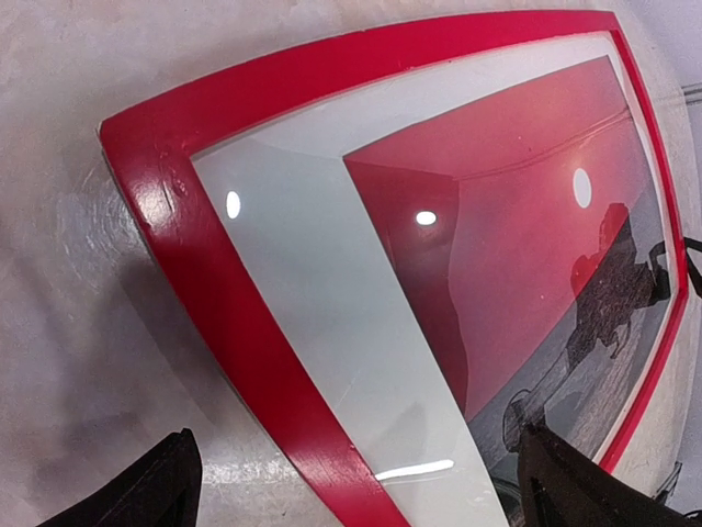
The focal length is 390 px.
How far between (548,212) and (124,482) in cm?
21.0

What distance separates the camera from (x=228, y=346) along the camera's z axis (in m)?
0.101

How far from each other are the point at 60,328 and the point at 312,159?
96mm

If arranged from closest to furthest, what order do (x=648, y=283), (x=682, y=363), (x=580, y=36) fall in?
(x=580, y=36)
(x=648, y=283)
(x=682, y=363)

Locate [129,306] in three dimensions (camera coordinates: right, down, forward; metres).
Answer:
(-0.068, 0.013, 0.104)

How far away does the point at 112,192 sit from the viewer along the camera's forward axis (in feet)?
0.334

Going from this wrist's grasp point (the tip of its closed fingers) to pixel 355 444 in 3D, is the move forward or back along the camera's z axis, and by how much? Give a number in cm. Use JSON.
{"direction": "forward", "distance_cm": 3.2}

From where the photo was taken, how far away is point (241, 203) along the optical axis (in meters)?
0.111

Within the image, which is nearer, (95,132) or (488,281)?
(95,132)

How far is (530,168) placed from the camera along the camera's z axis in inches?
7.06

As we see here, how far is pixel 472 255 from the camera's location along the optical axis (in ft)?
0.513

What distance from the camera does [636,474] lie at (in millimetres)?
322

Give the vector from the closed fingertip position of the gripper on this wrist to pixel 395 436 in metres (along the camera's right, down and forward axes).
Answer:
(0.015, 0.014, 0.042)

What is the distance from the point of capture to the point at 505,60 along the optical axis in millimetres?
174

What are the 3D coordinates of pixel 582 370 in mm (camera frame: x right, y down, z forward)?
(145, 67, 208)

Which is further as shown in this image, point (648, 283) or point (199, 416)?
point (648, 283)

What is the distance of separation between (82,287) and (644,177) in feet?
1.310

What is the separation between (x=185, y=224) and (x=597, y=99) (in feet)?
0.946

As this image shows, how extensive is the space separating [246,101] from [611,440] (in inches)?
13.41

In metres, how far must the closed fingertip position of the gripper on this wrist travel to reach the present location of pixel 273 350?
0.038

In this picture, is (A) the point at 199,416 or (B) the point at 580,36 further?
(B) the point at 580,36

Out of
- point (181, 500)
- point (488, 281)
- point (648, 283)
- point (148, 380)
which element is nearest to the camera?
point (181, 500)

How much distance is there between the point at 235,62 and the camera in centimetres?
12.0

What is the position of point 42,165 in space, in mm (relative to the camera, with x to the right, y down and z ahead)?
(-95, -30, 90)

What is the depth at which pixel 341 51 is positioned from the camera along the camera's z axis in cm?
12.2

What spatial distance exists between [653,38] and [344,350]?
2.255ft

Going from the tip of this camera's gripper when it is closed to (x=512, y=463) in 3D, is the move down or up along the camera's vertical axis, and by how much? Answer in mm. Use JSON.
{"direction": "down", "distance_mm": 55}
